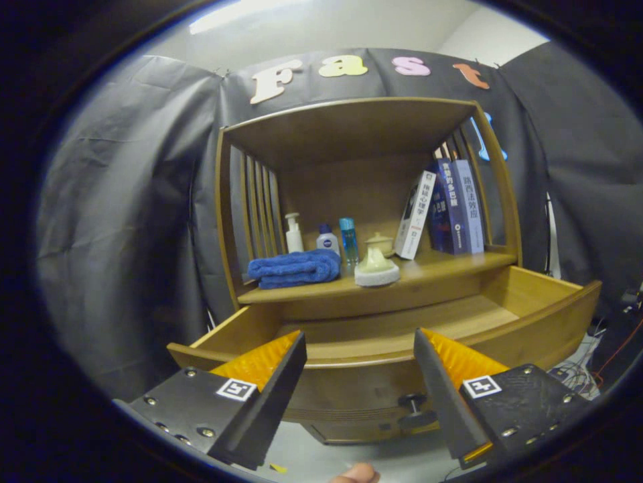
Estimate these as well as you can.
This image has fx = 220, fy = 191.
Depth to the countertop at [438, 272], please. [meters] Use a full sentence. Seen from the camera, the countertop at [438, 272] lies at a depth of 0.325m.
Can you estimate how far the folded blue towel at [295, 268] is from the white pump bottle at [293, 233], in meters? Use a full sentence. The real-world distance between the white pump bottle at [293, 233] and the folded blue towel at [295, 268] is approximately 0.241m.
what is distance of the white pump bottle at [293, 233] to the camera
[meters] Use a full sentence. The white pump bottle at [293, 233] is at a depth of 0.625m.
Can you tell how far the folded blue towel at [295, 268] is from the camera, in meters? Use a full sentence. From the viewpoint of this photo, the folded blue towel at [295, 268] is 0.400m away.
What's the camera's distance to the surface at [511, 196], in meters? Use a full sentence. The depth of the surface at [511, 196] is 0.282m.
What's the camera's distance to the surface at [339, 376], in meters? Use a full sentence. The distance from the camera to the surface at [339, 376] is 0.149m.
